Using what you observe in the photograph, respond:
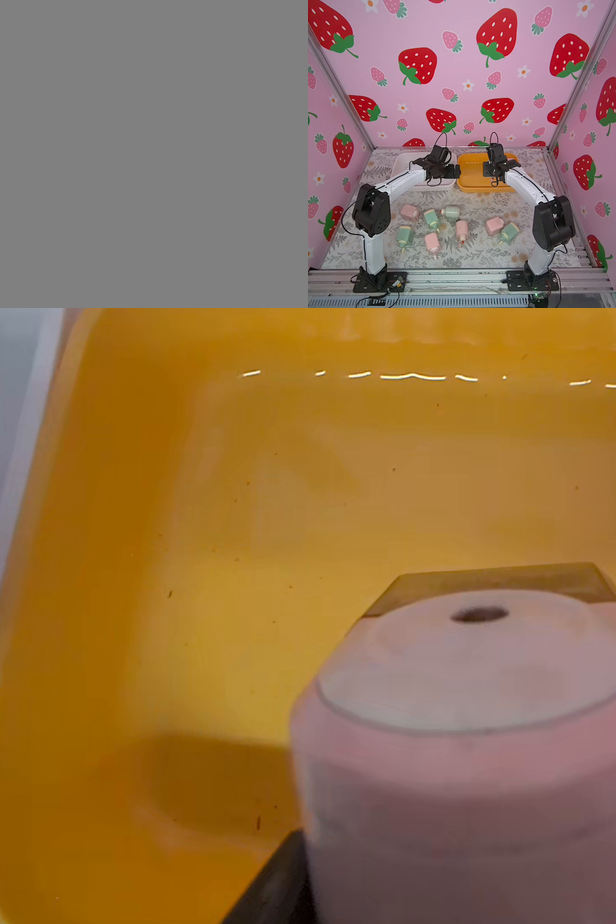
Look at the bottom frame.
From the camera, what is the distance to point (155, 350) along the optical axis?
10.88 inches

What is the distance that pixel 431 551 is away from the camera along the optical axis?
0.871ft

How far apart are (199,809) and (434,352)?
0.721ft

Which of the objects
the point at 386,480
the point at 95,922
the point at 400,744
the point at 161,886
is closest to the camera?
the point at 400,744

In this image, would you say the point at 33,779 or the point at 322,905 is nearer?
the point at 322,905

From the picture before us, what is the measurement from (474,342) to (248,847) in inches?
9.11

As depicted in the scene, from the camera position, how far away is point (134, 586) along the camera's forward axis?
291 millimetres

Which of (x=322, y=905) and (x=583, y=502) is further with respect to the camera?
(x=583, y=502)

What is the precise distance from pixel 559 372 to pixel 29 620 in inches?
9.34

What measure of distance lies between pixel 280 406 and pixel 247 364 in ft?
0.08

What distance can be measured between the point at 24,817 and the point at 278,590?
0.12 meters

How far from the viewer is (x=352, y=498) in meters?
0.28

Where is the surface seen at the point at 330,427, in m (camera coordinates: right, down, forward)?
(0.012, -0.088, 0.290)

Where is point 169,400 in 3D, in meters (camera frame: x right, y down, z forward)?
(-0.060, -0.095, 0.292)

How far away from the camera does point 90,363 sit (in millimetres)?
255

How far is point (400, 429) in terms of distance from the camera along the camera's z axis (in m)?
0.28

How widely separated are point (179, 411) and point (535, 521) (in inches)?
6.93

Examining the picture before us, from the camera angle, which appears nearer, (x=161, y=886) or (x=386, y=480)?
(x=161, y=886)

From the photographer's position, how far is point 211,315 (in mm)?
275

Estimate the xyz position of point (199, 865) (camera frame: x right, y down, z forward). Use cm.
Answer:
(-3.7, 9.1, 26.9)

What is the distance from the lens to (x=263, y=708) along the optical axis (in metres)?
0.28

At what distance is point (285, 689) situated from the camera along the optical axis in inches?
11.06

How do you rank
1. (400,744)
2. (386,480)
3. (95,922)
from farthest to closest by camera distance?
(386,480)
(95,922)
(400,744)
